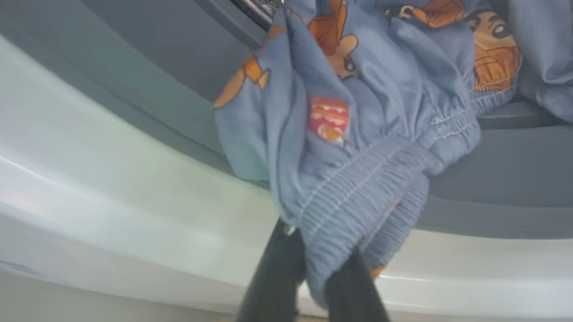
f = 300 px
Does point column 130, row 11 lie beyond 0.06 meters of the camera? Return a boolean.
True
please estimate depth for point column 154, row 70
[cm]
12.8 centimeters.
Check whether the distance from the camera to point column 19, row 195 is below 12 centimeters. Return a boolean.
False
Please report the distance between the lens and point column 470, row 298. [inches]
It's 7.5 inches away.
